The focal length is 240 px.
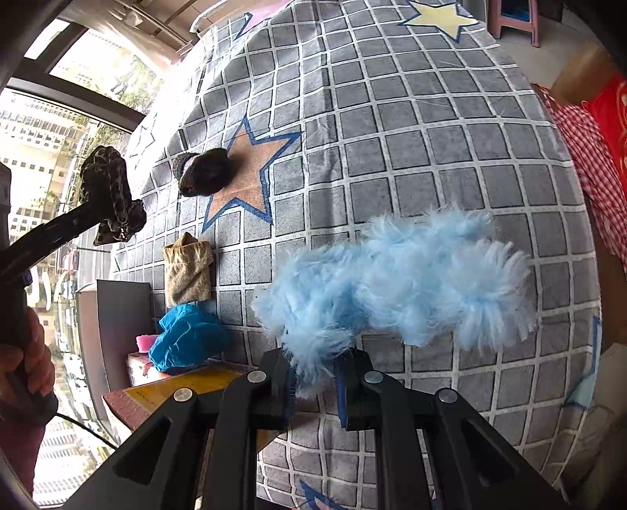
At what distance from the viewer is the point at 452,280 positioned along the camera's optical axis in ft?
0.228

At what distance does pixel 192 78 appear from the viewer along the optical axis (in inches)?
12.46

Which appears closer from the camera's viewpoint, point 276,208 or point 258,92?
point 276,208

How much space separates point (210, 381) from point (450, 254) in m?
0.216

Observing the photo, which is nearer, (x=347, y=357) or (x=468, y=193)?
(x=347, y=357)

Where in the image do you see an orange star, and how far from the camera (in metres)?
[251,173], 0.249 metres

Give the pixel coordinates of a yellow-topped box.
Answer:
(165, 387)

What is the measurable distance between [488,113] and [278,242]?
0.801 ft

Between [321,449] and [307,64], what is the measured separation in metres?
0.448

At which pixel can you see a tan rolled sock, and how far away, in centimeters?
(188, 271), 24.3 centimeters

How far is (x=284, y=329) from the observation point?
0.096m

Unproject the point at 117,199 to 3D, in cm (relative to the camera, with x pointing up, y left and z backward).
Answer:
(4.7, 13.5, -11.8)

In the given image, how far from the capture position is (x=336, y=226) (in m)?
0.205

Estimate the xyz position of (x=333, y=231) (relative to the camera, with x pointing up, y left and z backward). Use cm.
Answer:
(3.2, -1.5, -20.6)

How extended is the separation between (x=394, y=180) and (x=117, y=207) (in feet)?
0.713

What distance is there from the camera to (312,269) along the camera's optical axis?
0.334 feet

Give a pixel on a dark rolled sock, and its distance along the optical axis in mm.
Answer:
[204,173], 233 mm

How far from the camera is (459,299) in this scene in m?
0.067

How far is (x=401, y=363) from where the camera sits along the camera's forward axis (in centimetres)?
17.4

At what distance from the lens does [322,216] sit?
21.0 cm

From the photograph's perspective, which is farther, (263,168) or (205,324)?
(263,168)
